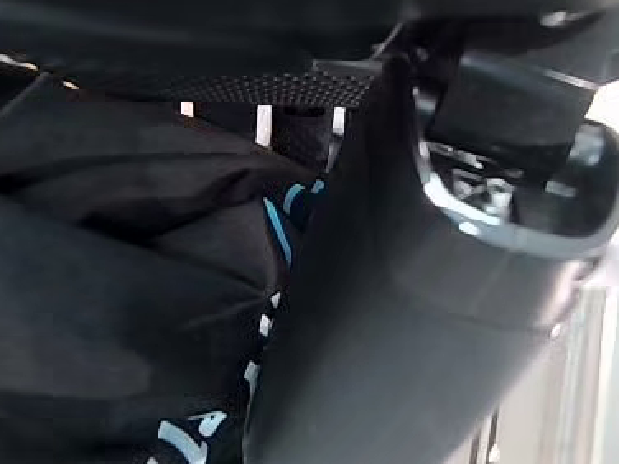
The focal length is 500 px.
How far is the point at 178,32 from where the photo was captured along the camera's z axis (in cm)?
5.8

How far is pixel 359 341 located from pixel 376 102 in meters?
0.033

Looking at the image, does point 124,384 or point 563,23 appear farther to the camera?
point 124,384

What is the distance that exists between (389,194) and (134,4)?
0.037 meters

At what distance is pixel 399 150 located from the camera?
6.1 cm

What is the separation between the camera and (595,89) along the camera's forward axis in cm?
6.1

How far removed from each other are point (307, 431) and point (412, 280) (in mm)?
34

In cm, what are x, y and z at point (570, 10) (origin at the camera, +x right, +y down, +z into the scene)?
(3.0, -2.5, 5.7)

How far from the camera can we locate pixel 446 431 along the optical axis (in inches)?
3.04

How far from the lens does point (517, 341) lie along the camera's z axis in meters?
0.066

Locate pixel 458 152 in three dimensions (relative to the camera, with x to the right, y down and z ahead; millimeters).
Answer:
(20, -11, 67)

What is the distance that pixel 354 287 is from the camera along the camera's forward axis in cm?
6.8

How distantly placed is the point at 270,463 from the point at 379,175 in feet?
0.182

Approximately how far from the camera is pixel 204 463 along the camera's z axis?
105 mm

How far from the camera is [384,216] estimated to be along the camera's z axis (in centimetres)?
6.2

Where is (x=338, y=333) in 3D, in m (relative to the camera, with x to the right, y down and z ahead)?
(0.004, 0.014, 0.072)

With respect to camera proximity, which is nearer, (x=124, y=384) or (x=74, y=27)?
(x=74, y=27)

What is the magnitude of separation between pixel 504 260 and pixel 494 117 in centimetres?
1.8

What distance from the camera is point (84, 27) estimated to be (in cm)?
5.7

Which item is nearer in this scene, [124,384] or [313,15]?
[313,15]
